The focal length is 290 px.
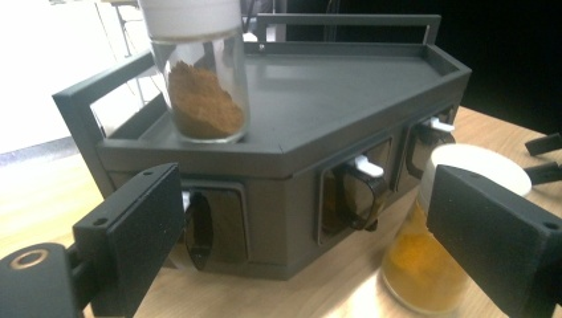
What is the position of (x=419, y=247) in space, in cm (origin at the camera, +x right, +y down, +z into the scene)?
(7.7, 4.9, 15.9)

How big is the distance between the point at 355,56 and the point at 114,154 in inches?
13.08

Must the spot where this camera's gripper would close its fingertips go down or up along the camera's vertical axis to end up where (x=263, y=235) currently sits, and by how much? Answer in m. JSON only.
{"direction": "down", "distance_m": 0.035}

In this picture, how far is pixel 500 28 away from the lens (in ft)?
2.02

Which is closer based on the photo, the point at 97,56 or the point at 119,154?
the point at 119,154

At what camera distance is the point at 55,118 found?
153.8cm

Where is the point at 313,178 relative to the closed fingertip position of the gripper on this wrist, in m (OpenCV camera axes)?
(0.007, 0.002, 0.039)

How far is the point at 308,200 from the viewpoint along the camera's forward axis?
15.7 centimetres

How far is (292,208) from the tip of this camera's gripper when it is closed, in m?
0.04

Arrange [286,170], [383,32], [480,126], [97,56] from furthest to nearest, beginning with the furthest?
[97,56], [383,32], [480,126], [286,170]

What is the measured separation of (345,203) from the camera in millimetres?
176

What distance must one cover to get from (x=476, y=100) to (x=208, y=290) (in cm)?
69.8

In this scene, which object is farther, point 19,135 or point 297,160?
point 19,135

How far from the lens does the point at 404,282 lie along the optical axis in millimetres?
170

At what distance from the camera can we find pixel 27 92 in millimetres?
1415

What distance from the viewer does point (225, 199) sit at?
14.7 cm

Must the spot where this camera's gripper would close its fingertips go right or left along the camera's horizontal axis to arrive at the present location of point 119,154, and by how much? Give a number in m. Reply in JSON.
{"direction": "left", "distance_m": 0.094}

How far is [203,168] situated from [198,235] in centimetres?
3.7

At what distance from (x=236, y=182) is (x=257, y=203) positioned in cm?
1.6

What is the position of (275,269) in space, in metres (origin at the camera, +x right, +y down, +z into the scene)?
(-0.004, 0.067, 0.175)

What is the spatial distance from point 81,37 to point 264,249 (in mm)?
2570

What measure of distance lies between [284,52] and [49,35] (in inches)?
61.78

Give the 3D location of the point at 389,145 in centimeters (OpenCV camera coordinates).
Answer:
(7.2, -1.0, 19.3)

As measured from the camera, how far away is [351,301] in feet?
0.59

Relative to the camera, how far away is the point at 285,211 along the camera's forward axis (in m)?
0.15

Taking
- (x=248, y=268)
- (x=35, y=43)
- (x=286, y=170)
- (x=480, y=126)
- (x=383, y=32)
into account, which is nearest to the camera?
(x=286, y=170)

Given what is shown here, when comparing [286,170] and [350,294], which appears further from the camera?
[350,294]
